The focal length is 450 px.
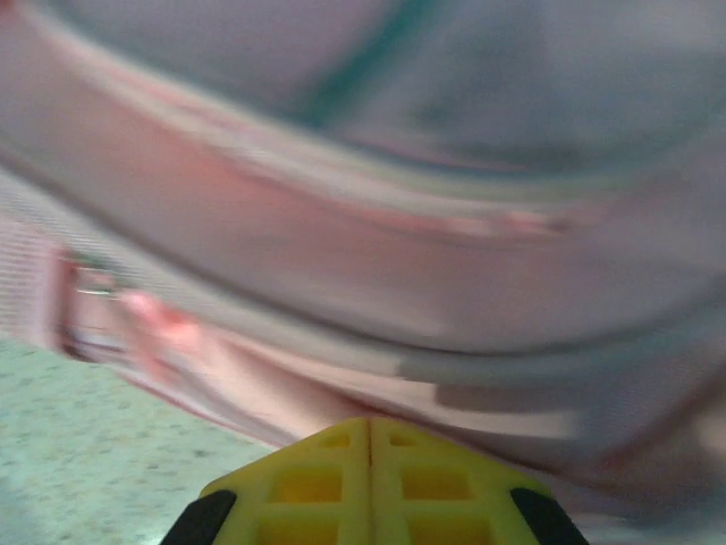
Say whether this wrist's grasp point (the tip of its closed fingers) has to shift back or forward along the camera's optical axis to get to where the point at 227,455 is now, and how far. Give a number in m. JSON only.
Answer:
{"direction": "forward", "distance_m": 0.099}

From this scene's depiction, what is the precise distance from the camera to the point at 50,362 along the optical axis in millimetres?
222

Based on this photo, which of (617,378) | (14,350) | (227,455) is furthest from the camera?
(14,350)

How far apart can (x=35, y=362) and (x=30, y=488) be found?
0.194 ft

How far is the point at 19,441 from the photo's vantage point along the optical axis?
0.212m

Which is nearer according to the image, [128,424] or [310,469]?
[310,469]

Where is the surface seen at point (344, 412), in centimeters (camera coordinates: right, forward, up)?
(-0.5, 10.7, -3.3)

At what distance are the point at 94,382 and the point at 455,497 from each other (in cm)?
20.5

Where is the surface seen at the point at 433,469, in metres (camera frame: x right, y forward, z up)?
(0.011, 0.071, -0.031)

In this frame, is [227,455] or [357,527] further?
[227,455]

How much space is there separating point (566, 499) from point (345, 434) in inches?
2.33

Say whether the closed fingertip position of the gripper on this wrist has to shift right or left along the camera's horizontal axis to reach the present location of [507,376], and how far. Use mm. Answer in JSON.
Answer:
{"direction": "right", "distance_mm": 30}

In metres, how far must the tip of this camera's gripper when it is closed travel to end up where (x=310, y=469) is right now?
0.025

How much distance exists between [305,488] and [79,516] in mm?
186

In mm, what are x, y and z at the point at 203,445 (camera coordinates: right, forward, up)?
(-71, 195, -75)

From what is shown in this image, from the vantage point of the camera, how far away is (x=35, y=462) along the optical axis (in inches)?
8.16

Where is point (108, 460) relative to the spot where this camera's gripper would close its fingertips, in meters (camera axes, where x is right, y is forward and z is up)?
(-0.119, 0.108, -0.049)

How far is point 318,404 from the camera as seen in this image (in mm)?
107

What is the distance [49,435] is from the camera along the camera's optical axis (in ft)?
0.689

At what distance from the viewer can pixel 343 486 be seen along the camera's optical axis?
0.065 m

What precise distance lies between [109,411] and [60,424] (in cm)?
2.6

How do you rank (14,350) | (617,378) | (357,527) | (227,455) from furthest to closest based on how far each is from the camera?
(14,350) > (227,455) > (617,378) > (357,527)

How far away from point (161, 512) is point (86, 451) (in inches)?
1.91

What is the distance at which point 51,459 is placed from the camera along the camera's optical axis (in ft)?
0.677

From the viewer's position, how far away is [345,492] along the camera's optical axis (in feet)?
0.207

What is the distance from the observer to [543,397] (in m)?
0.097

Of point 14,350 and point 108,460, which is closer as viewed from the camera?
point 108,460
